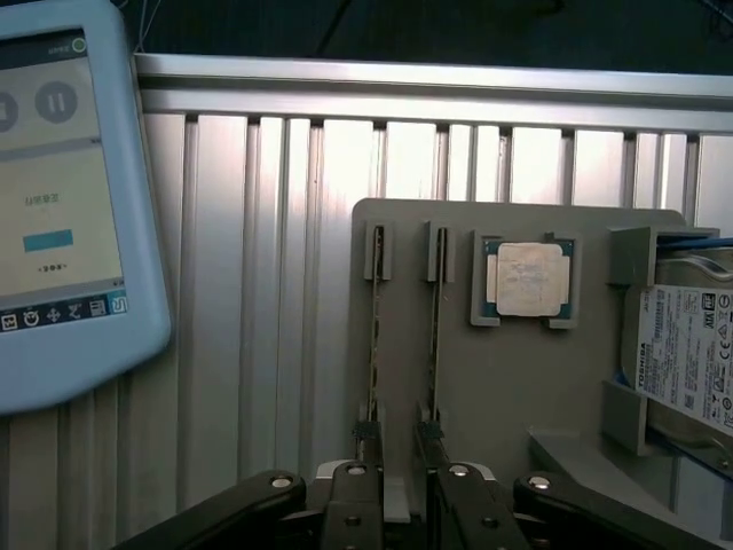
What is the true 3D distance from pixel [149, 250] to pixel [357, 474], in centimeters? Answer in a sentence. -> In the real scene, pixel [149, 250] and pixel [357, 474] are separated by 20.1 centimeters, point to point.
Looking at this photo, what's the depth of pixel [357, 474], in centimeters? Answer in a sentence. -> The camera is separated from pixel [357, 474] by 10.8 centimeters.
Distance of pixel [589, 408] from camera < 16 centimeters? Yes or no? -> no
